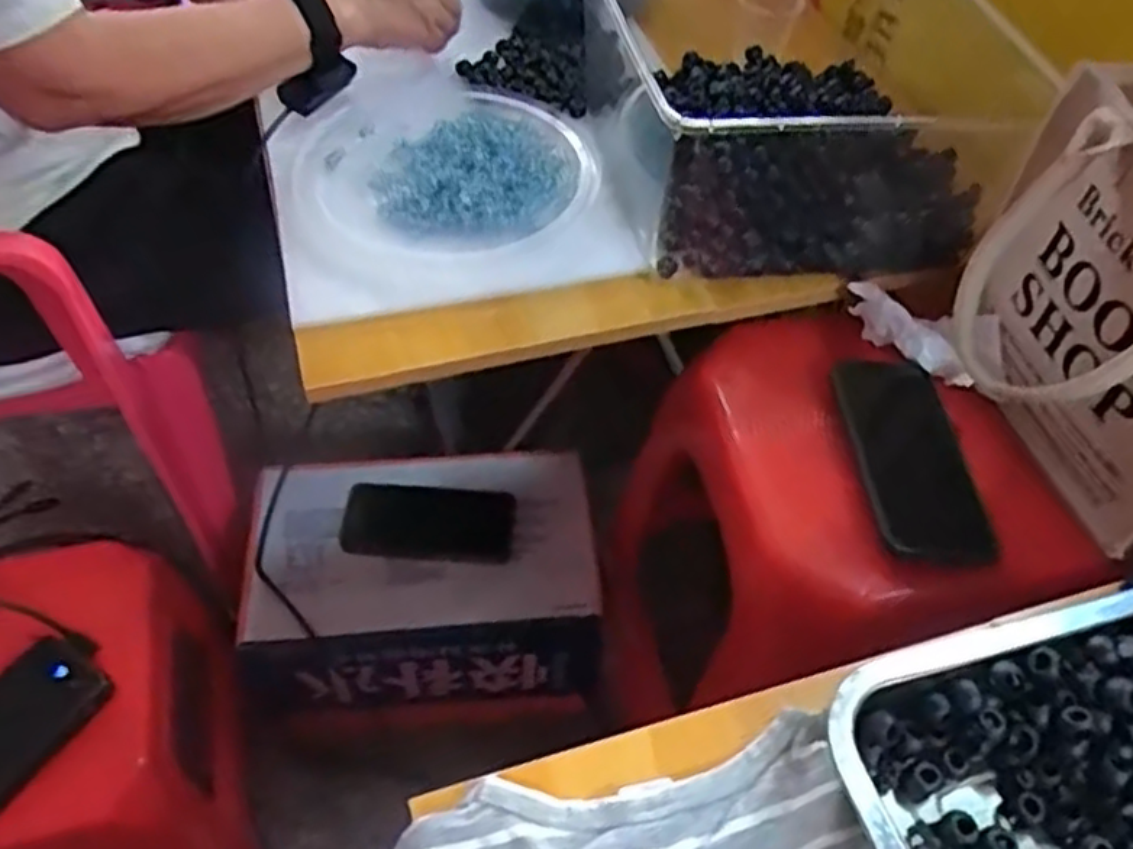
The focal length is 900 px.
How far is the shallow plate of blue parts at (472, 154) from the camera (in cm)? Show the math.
Opposite edges: (312, 163), (595, 163)
Physical size ≈ 23.3 cm
Size in the image = 595 - 312 = 283 px
Depth = focal length × physical size / size in the image = 900 × 23.3 / 283 = 74.1 cm
